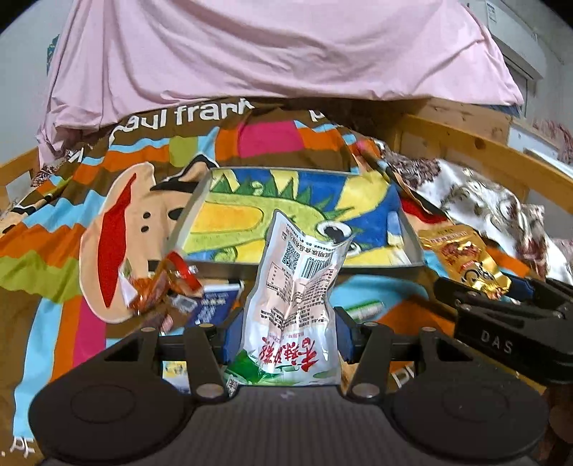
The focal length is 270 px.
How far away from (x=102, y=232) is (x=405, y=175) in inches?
23.68

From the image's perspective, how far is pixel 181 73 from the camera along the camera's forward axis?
57.3cm

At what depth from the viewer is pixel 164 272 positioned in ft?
0.966

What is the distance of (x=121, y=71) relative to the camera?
1.856 ft

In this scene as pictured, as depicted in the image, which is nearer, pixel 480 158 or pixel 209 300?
pixel 209 300

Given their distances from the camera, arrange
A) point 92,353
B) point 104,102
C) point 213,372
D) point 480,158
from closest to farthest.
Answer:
point 213,372 → point 92,353 → point 480,158 → point 104,102

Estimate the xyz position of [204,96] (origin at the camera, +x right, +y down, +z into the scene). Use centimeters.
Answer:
(-21.5, -39.3, 57.8)

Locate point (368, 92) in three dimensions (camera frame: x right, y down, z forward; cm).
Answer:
(21.0, -41.0, 58.5)

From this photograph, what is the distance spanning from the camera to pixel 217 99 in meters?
0.582

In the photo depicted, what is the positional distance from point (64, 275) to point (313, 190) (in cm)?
45.2

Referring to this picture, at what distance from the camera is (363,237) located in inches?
15.95

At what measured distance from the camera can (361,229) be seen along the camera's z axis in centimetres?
41.8

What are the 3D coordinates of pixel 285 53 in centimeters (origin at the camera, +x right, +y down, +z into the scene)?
(-0.7, -50.0, 54.7)

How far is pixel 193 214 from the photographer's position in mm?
424

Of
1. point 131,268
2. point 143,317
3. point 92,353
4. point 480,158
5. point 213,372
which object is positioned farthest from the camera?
point 480,158

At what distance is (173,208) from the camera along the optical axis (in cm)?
43.4

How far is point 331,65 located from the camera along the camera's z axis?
55.3 cm

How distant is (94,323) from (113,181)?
1.029ft

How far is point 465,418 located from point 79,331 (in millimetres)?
338

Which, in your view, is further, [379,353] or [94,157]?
[94,157]

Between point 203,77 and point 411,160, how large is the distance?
1.881ft

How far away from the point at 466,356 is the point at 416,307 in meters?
0.232

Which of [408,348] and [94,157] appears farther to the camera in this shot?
[94,157]
